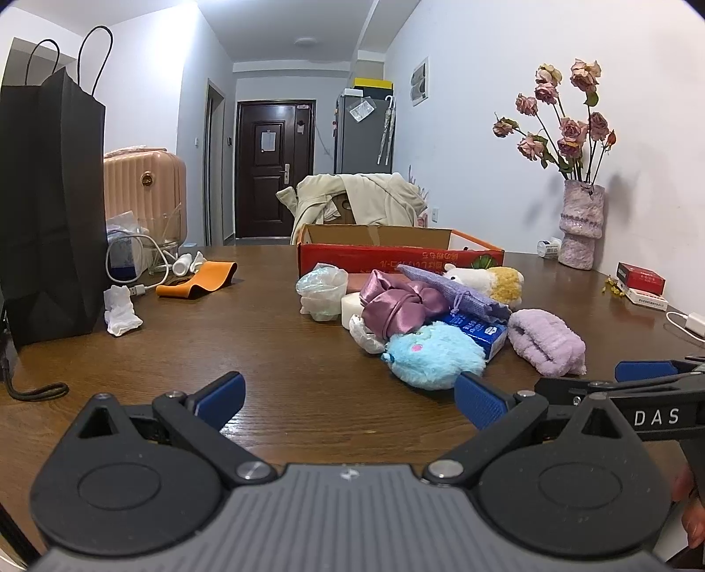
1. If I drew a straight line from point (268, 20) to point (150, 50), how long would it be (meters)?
1.296
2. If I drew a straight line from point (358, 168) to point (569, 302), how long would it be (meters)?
2.885
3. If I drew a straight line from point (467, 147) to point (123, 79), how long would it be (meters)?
2.968
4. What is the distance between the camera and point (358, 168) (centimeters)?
306.9
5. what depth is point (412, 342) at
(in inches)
10.6
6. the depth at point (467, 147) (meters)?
1.546
